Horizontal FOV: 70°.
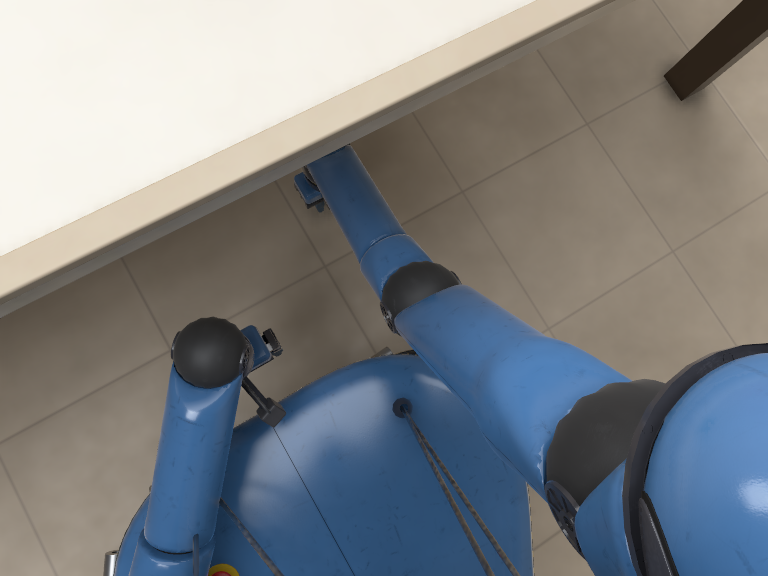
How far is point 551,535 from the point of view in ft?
3.277

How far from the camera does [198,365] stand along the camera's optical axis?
0.546 meters

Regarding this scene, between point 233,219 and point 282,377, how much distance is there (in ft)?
1.037

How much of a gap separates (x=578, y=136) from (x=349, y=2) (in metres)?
0.954

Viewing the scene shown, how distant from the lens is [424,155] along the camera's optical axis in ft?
3.673

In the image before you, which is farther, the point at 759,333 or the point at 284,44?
the point at 759,333

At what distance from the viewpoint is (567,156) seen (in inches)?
45.42

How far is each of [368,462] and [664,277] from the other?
0.757 metres

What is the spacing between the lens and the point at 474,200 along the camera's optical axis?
1.112 meters

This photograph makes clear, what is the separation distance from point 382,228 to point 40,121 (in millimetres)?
453

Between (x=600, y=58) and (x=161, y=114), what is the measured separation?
116.3 cm

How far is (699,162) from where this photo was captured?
1185mm

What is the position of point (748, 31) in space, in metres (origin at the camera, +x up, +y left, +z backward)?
(0.470, -0.668, -1.004)

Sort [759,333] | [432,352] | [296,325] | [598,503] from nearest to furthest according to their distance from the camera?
[598,503] < [432,352] < [296,325] < [759,333]

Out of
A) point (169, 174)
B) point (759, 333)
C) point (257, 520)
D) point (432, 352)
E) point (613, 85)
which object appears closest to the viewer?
point (169, 174)

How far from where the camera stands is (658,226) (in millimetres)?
1144

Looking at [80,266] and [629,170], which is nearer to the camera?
[80,266]

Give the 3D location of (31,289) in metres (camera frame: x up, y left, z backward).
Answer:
(-0.001, 0.181, -0.281)

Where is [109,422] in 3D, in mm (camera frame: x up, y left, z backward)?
(-235, 479, -957)

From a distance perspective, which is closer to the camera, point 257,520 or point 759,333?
point 257,520

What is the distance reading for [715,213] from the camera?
3.820 feet

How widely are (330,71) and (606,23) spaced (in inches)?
45.37

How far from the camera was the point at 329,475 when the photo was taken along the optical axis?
28.41 inches
